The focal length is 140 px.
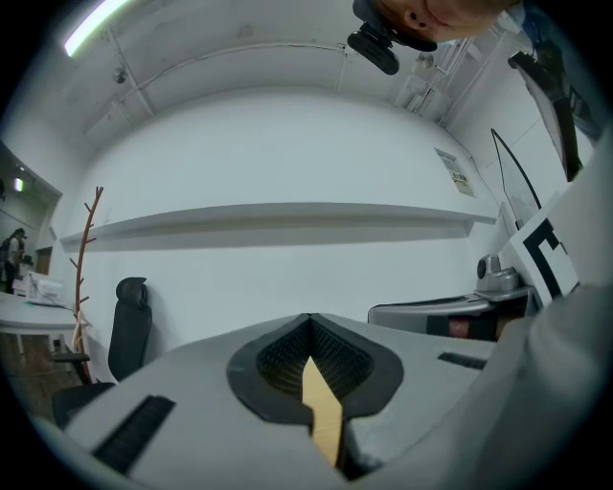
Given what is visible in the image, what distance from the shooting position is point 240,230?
0.756 m

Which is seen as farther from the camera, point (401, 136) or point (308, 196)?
point (401, 136)

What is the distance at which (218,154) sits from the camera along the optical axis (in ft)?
2.325

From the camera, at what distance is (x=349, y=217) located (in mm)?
838

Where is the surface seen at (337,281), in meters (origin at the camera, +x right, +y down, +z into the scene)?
(0.157, 0.198, 0.732)

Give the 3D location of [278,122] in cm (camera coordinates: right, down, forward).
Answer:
(-20.7, -86.0, 83.7)

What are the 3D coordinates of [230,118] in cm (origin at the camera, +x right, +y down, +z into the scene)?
(-60.0, -98.3, 83.2)

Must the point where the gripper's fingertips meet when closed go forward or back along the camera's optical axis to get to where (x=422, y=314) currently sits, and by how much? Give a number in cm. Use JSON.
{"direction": "back", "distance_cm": 2.7}

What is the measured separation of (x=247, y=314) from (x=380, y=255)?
0.795 m

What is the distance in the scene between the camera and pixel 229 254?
0.714 meters

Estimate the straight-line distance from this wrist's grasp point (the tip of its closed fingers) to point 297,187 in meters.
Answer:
0.663

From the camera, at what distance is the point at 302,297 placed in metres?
0.692

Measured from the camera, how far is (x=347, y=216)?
0.835m

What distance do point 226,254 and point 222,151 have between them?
2.044 ft

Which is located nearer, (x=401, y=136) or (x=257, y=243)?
(x=257, y=243)

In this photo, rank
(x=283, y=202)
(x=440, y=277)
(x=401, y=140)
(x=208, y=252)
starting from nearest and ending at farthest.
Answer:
(x=283, y=202), (x=208, y=252), (x=440, y=277), (x=401, y=140)

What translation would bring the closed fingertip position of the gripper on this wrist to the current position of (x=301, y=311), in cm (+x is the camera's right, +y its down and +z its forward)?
(-3.9, 28.0, 56.1)

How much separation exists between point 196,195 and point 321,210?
0.656 meters

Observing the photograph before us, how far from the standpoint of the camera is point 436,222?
93.0 centimetres

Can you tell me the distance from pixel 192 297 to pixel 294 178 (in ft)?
2.713

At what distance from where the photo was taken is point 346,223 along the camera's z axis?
0.831 metres

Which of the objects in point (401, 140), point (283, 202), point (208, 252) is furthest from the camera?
point (401, 140)

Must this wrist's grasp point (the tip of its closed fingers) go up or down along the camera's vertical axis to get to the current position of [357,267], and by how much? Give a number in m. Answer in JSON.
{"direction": "down", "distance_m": 0.076}

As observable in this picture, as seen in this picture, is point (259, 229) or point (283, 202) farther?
point (259, 229)

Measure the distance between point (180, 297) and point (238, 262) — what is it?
0.398 metres

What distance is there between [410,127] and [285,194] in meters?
1.608

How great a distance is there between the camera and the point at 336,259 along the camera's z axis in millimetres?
764
